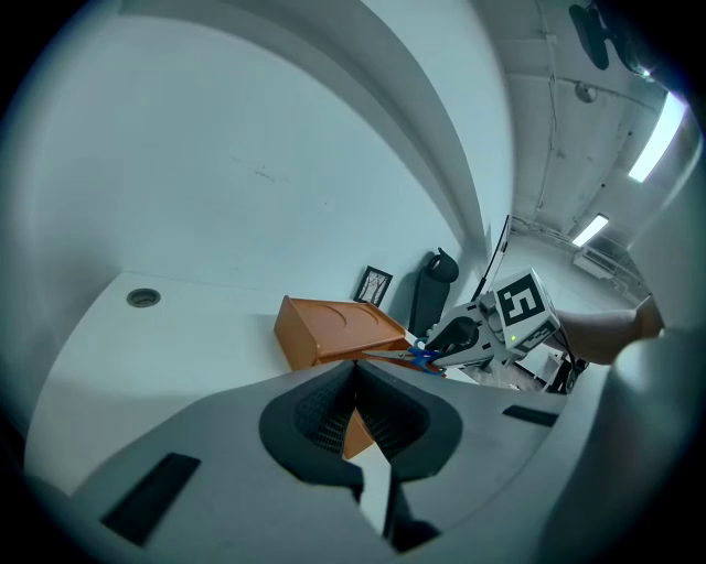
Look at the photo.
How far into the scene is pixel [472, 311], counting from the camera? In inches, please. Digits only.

9

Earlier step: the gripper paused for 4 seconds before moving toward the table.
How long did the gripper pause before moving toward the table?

4 seconds

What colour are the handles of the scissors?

The scissors' handles are blue.

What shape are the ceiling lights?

The ceiling lights are long, narrow rectangles.

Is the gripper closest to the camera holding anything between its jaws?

No, there doesn't appear to be anything held between the jaws of the nearest gripper.

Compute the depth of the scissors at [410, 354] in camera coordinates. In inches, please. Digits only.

10

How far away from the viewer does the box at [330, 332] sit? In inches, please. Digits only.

11

